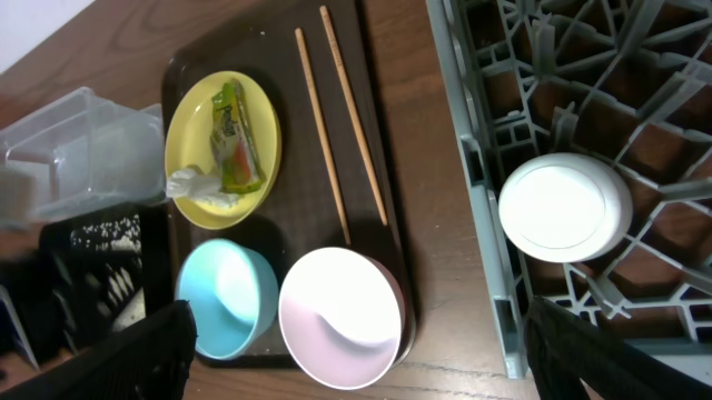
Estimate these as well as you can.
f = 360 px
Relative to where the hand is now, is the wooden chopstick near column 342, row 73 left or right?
left
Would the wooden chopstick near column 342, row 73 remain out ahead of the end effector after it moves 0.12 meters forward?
yep
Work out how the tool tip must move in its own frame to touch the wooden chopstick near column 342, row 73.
0.013 meters left, 0.035 meters up, 0.307 meters forward
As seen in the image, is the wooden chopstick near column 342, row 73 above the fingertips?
yep
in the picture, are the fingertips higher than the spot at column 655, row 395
yep
